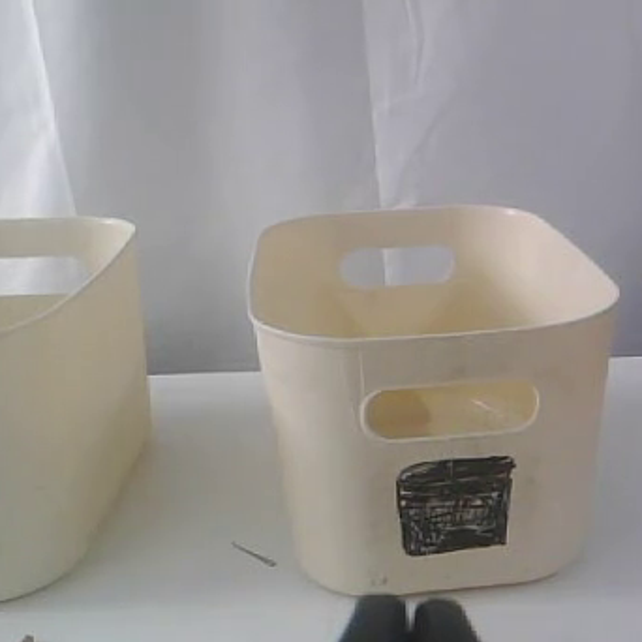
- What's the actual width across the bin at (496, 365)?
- approx. 147 millimeters
